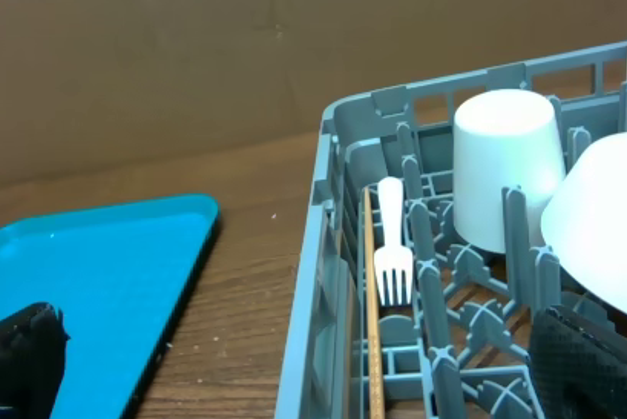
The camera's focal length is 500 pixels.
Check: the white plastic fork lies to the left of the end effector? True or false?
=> false
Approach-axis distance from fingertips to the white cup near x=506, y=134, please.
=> around 0.192 m
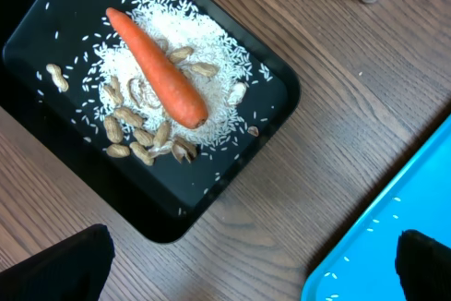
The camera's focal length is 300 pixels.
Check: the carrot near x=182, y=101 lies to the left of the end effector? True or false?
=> true
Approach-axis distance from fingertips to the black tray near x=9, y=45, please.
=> around 0.226 m
